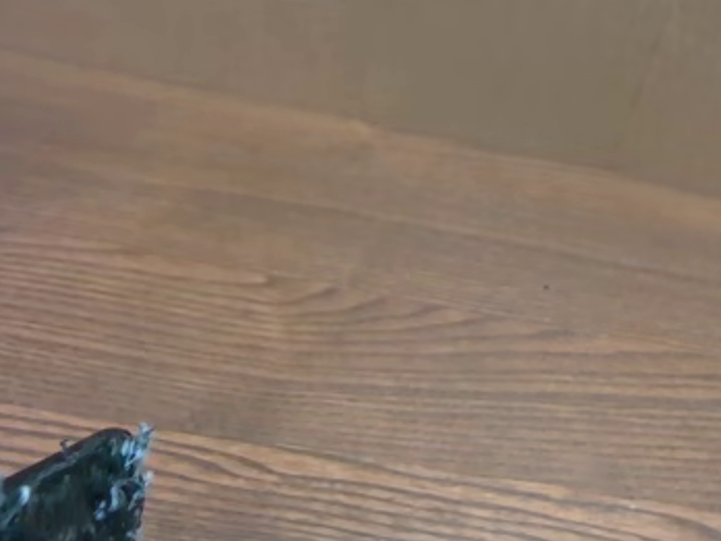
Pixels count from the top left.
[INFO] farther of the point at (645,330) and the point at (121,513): point at (645,330)
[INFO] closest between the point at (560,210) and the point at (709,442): point at (709,442)
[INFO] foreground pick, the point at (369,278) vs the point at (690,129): point at (369,278)
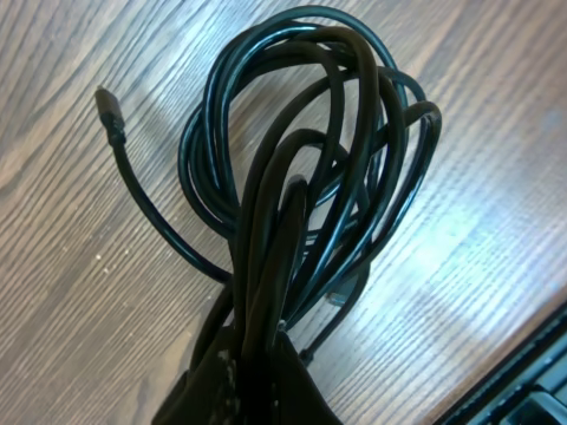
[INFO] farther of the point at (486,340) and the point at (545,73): point at (486,340)
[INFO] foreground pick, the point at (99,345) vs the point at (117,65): point at (117,65)
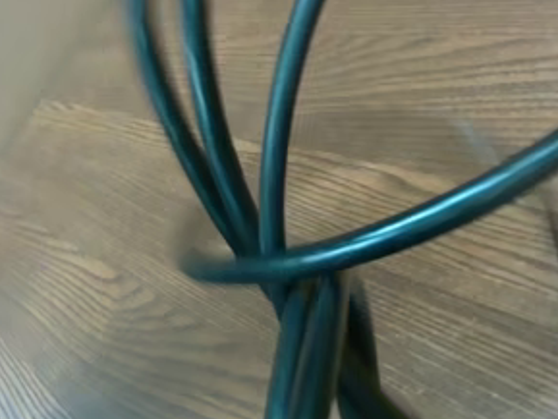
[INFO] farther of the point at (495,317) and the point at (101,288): point at (101,288)
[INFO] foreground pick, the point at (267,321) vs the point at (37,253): point at (267,321)
